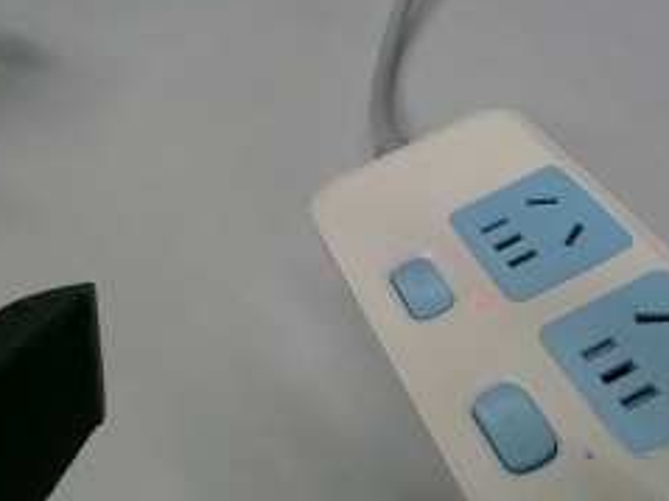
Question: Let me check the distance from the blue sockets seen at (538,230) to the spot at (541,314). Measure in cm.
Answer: ~2.5 cm

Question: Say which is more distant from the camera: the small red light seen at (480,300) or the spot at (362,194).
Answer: The spot at (362,194) is deeper.

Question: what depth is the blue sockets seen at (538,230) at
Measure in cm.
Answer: Looks like 15.2 cm.

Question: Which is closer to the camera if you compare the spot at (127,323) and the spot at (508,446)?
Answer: The spot at (508,446) is nearer the lens.

